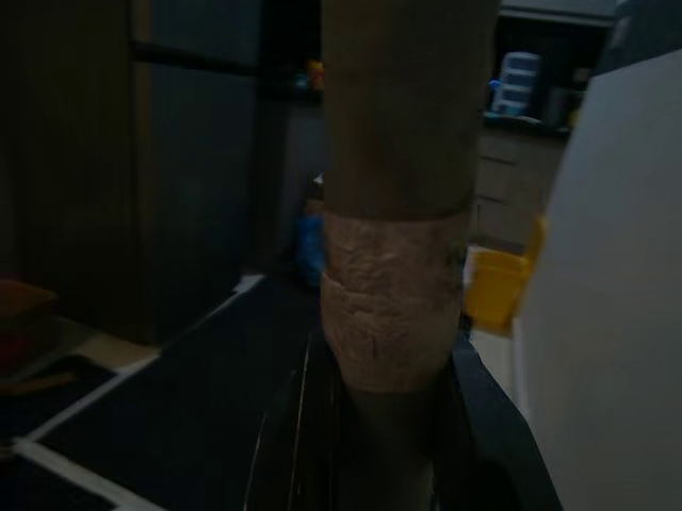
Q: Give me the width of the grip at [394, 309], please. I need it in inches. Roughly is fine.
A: about 1 in
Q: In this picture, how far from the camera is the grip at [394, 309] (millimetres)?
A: about 66 mm
